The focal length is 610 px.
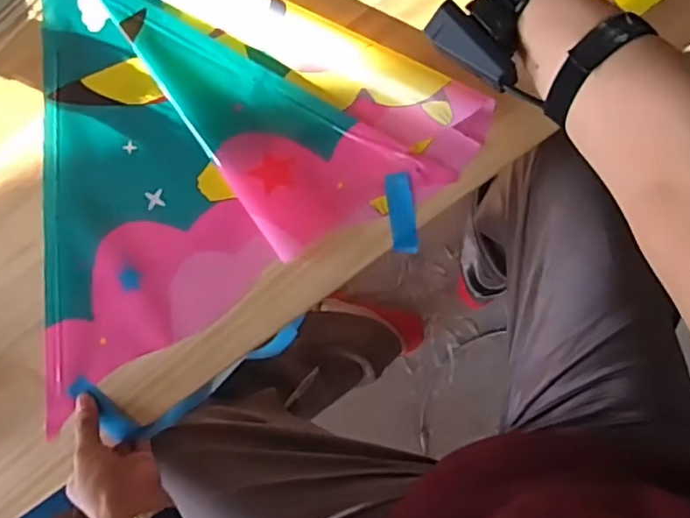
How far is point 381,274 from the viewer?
1.145 m

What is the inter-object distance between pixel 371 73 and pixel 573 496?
0.414 m

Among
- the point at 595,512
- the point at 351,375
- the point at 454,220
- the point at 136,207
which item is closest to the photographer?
the point at 595,512

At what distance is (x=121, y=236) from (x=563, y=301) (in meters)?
0.450

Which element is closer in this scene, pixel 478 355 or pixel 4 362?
pixel 4 362

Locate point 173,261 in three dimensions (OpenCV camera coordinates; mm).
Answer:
(-171, 1, 646)

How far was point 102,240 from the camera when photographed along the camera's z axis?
65.3 cm

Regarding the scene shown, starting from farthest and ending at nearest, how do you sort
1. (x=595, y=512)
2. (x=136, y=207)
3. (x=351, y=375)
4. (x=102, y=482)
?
(x=351, y=375), (x=136, y=207), (x=102, y=482), (x=595, y=512)

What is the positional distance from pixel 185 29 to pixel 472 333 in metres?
0.759

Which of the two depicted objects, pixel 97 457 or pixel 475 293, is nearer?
pixel 97 457

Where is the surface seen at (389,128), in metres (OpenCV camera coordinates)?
(0.046, -0.131, 0.601)

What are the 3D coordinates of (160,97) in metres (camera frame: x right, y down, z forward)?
(-0.187, -0.167, 0.640)

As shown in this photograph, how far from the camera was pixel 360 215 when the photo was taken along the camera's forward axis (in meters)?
0.609

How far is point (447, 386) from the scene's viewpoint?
1162 millimetres

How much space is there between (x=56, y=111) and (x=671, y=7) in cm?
63.0

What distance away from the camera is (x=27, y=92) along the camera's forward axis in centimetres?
66.6

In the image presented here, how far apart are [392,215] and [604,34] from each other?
0.297 metres

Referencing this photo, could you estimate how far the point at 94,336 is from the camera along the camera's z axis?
2.164ft

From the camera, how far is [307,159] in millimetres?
612

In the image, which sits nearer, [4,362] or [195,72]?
[195,72]

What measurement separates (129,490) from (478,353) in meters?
0.719

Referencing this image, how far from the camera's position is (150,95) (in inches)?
25.26

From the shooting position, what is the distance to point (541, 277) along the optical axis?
601mm
